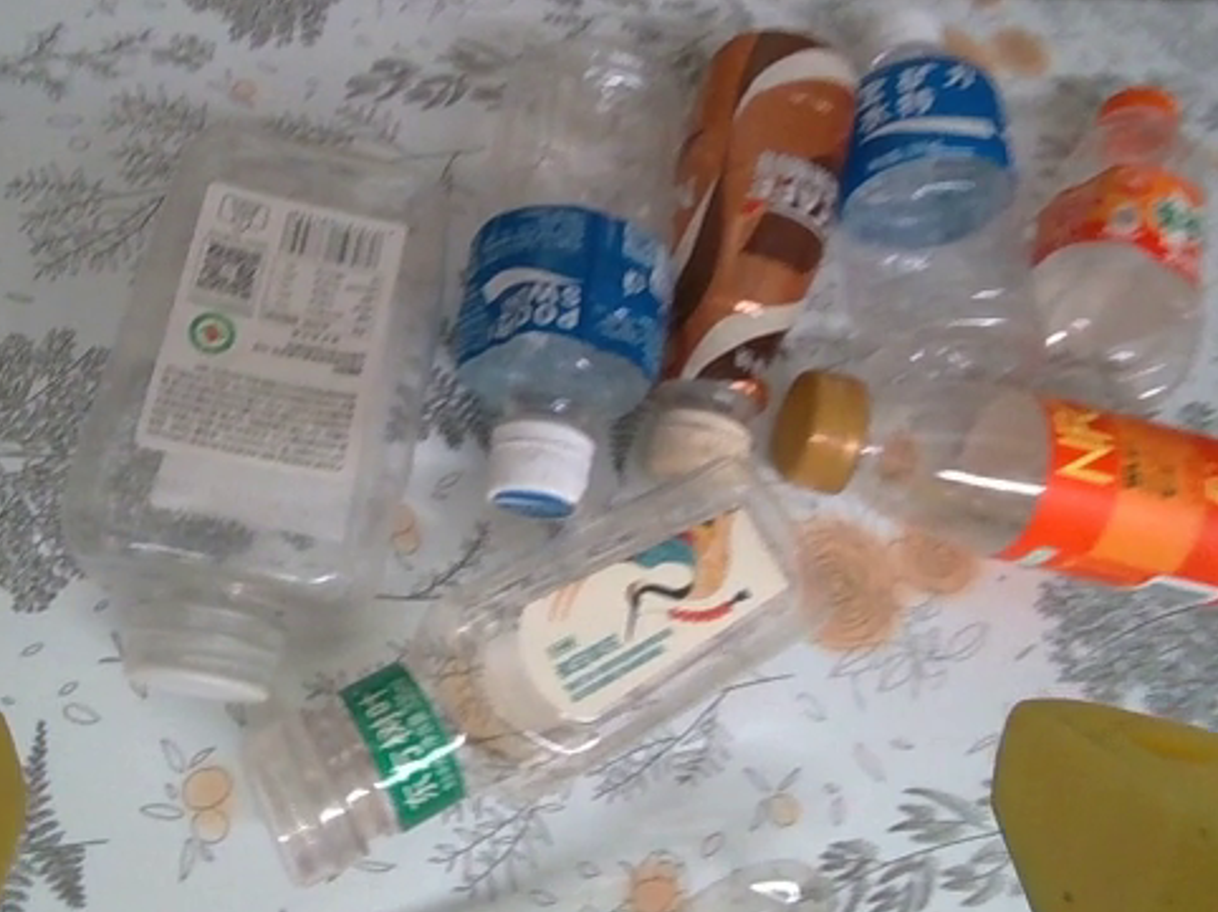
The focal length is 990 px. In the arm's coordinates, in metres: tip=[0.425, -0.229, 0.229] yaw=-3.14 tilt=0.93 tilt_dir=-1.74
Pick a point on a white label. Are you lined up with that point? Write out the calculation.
White label: pixel (266, 402)
Where the gripper would land if lowered straight down: (360, 828)
Gap right in the picture ≈ -0.032 m
Gap up in the picture ≈ 0.107 m
Picture right, in the arm's axes = (cos(yaw), sin(yaw)) = (cos(-3.14), sin(-3.14)) = (-1.000, -0.002)
Picture up, in the arm's axes = (-sin(yaw), cos(yaw)) = (0.002, -1.000)
Move = gap right × picture right + gap up × picture up = -0.032 × (-1.000, -0.002) + 0.107 × (0.002, -1.000) = (0.032, -0.107) m
Goal = tip + move = (0.425, -0.229) + (0.032, -0.107) = (0.457, -0.336) m
Distance to move = √(0.032² + (-0.107)²) = 0.112 m
Lined up (within 0.02 m)? 0.112 ≥ 0.02, so no
